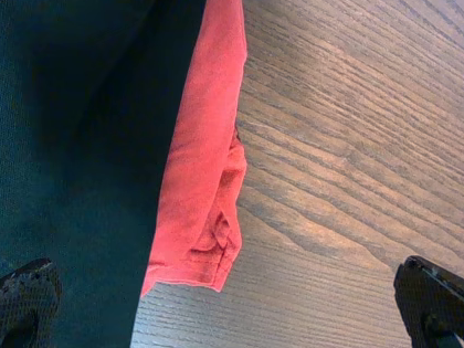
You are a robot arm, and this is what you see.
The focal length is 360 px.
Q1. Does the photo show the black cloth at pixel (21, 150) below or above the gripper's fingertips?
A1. above

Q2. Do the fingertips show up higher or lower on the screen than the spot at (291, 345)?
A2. higher

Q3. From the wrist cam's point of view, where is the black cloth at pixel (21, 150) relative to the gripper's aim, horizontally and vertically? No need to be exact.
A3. left 0.09 m / up 0.00 m

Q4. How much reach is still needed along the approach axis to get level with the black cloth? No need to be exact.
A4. 0.07 m

